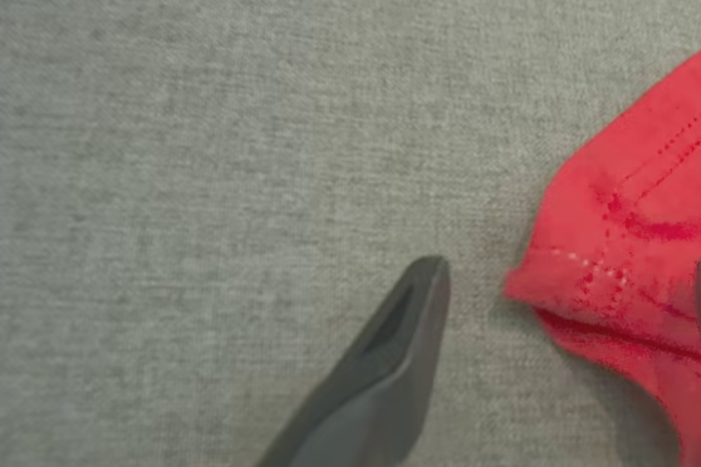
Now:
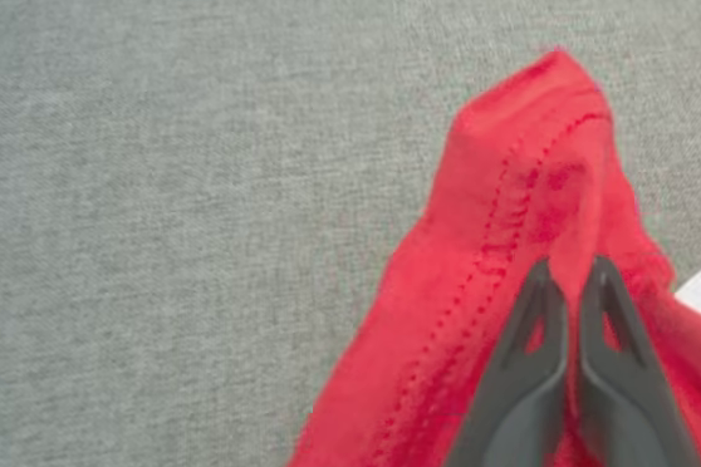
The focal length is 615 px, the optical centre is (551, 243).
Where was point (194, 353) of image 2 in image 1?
out of view
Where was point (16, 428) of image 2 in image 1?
[261, 6]
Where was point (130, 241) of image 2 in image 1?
out of view
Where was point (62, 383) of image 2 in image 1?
out of view
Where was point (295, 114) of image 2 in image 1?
out of view
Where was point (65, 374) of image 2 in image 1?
out of view
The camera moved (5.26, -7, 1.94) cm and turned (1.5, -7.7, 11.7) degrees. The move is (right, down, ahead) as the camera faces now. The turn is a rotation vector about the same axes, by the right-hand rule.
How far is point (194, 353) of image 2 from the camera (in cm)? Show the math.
Same point in image 1: out of view, so can't triangulate
Estimated depth ≈ 12.5 cm
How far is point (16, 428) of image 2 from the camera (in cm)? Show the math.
Same point in image 1: (261, 6)
Lens distortion: too large to triangulate
Estimated depth ≈ 11.5 cm
